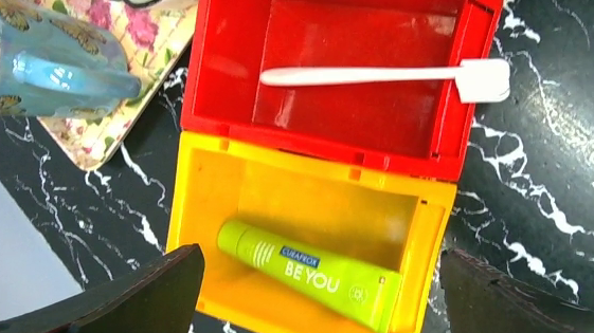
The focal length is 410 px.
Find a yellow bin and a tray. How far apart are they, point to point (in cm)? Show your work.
Yellow bin: pixel (382, 219), depth ≈ 31.2 cm
Tray: pixel (155, 34), depth ≈ 35.9 cm
Difference across the image ≈ 25.0 cm
Depth difference = 35.9 − 31.2 = 4.7 cm
Straight-line distance = √(difference across the image² + depth difference²) = √(25.0² + 4.7²) = 25.4 cm
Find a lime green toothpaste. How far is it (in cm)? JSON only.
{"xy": [359, 289], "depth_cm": 27.9}
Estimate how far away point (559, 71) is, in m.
0.266
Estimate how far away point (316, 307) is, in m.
0.309
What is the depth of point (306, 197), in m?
0.331
